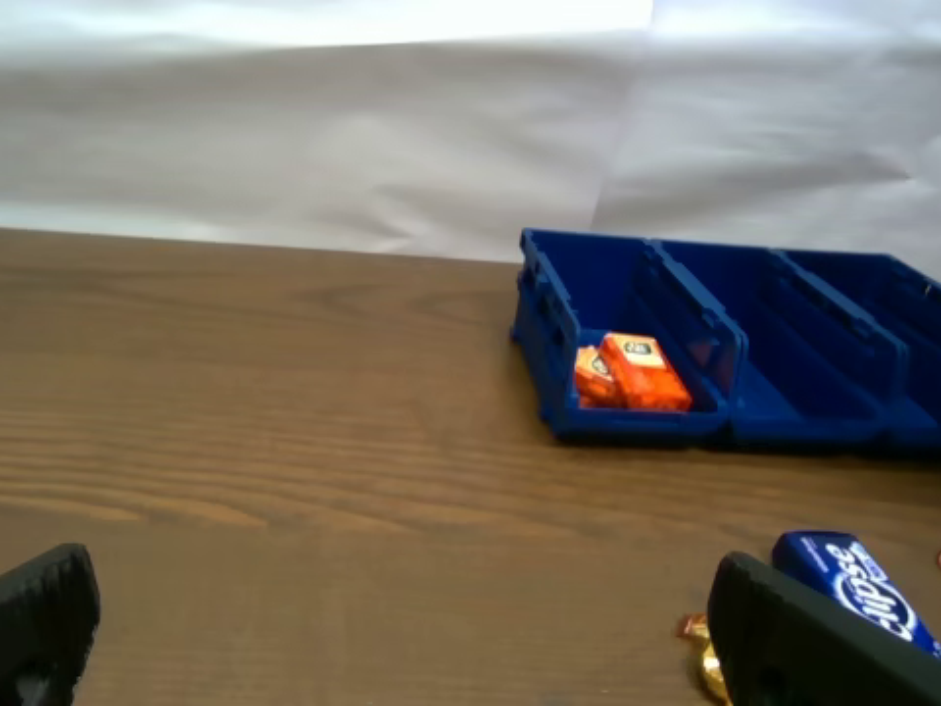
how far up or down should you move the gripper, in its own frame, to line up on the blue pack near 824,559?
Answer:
Down 14.0 cm
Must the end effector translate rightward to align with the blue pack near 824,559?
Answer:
Yes
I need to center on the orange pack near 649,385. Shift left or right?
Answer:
Right
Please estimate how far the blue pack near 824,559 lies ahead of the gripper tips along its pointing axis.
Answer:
About 15.9 cm
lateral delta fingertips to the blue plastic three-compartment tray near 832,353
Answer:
Right 26.9 cm
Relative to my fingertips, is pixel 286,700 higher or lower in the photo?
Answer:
Lower
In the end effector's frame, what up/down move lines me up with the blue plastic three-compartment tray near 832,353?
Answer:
Down 11.0 cm
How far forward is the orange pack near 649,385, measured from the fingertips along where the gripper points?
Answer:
About 27.0 cm
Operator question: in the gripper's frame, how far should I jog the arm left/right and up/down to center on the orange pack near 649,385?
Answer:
Right 13.8 cm; down 11.2 cm
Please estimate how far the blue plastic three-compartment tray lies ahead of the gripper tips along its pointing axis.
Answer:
About 31.6 cm
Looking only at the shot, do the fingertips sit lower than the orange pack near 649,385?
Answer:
Yes
